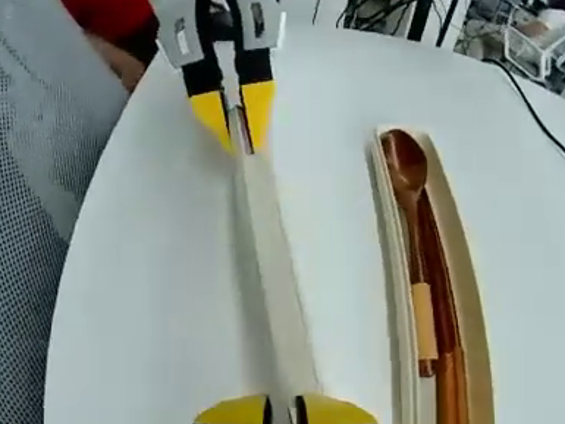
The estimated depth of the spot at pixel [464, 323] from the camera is 15.5 cm.
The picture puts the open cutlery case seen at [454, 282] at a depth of 17.3 cm.
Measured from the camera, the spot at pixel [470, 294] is 15.9 cm away.
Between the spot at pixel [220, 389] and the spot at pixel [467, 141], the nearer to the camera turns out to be the spot at pixel [220, 389].
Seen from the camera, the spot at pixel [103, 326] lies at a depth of 15.5 cm.
